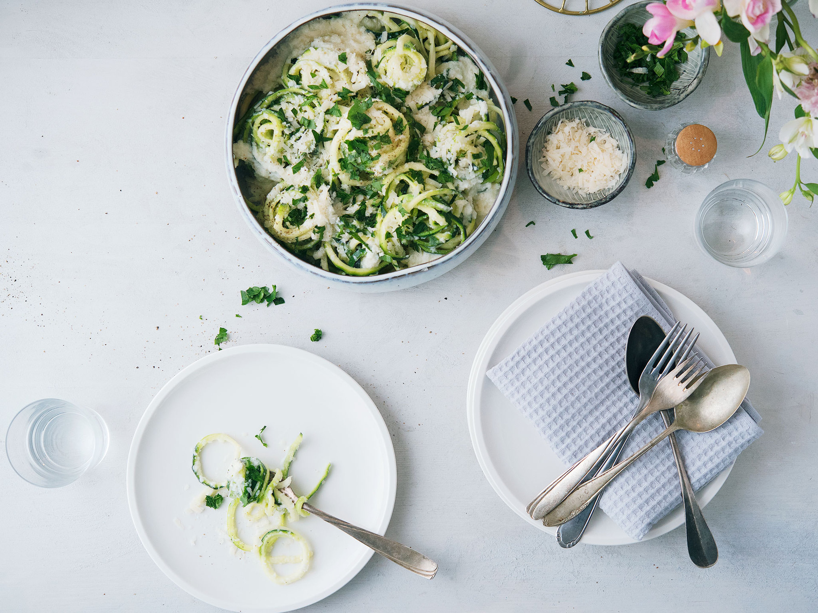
1. Estimate how far the silver fork at column 583, row 517 lies from the white dinner plate at column 520, row 437 in the physical scene. No need to be exact.
Approx. 0.08 meters
2. How long do you think the silver fork at column 583, row 517 is? No need to be exact.
Approx. 0.20 meters
3. Would a ruler show the small glass bowl at column 595, row 121 as wider than 0.11 meters?
No
4. need width of the waffle weave napkin at column 605, row 400
No need to be exact.
Approx. 0.14 meters
